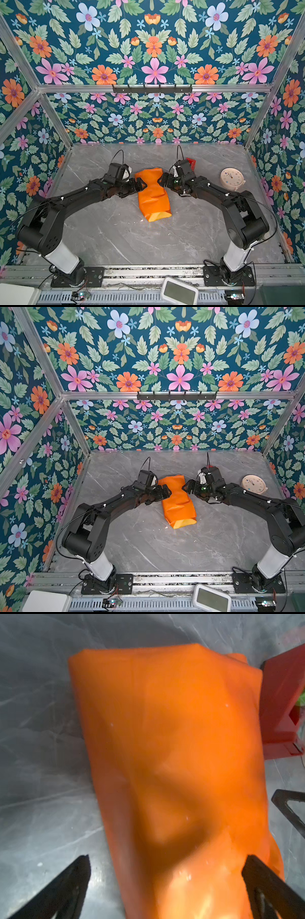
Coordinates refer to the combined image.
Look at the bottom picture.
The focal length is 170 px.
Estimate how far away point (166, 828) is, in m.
0.09
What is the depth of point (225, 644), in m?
0.24
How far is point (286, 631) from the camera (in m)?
0.35
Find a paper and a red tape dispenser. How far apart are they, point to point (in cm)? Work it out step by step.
Paper: at (172, 746), depth ~ 9.4 cm
Red tape dispenser: at (283, 701), depth ~ 23.9 cm
Difference across the image ~ 17.7 cm
Depth difference = 23.9 - 9.4 = 14.5 cm
Distance = sqrt(difference across the image**2 + depth difference**2) = sqrt(17.7**2 + 14.5**2) = 22.9 cm
